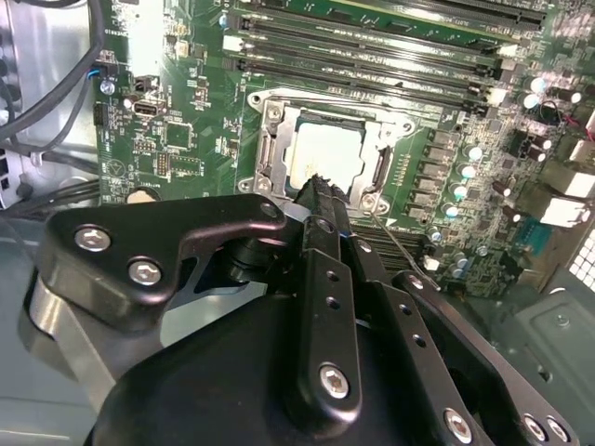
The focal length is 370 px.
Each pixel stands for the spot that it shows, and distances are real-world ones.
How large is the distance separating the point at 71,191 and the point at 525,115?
30.3 cm

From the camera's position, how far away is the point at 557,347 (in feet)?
0.672

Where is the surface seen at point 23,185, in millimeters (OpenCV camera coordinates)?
(-193, -26, 259)

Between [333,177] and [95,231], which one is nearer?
[95,231]

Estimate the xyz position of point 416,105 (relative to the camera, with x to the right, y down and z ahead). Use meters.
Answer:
(0.073, -0.070, 0.221)

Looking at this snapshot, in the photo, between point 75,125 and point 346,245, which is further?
point 75,125

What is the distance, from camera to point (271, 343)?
73mm

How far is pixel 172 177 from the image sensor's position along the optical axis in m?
0.243

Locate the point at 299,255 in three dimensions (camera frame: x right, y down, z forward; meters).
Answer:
(0.001, 0.009, 0.103)

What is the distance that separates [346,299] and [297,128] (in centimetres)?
15.5

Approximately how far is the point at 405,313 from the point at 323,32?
0.545 feet

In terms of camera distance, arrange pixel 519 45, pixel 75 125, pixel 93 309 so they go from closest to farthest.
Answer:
pixel 93 309
pixel 519 45
pixel 75 125

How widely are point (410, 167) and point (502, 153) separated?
5.9 cm

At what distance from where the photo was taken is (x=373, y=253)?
124mm

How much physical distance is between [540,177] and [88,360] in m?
0.268

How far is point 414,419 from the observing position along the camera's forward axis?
6.6 centimetres

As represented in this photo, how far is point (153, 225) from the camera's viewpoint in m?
0.081

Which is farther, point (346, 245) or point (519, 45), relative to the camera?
point (519, 45)

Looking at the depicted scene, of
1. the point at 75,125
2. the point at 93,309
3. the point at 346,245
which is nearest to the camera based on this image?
the point at 93,309

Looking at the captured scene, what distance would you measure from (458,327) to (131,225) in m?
0.088

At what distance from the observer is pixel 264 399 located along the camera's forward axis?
0.201 ft

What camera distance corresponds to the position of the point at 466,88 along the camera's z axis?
214 mm

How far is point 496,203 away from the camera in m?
0.251
